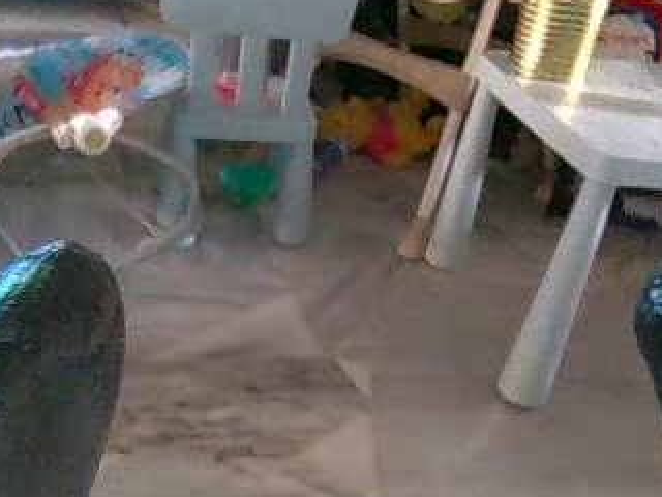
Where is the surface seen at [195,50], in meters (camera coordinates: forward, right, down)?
(1.503, -0.242, -0.351)

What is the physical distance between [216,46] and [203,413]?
25.69 inches

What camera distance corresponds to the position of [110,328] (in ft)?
0.339

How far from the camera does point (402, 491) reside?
118.8 cm

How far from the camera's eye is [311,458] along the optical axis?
1.221m

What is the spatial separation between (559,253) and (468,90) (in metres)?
0.598

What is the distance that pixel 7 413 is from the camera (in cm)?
6.8

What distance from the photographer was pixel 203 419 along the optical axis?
1.265 meters

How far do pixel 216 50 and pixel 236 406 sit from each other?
2.093 ft

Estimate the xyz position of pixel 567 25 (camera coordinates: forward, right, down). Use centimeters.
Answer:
(142.7, 39.9, -37.4)

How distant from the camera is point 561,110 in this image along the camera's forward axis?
4.367 feet

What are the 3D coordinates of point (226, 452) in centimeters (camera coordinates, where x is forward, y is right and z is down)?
(121.1, -15.1, 29.5)

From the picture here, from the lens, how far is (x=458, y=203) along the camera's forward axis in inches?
65.76

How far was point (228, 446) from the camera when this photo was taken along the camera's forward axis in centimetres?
122.0

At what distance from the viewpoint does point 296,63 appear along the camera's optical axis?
155.2cm
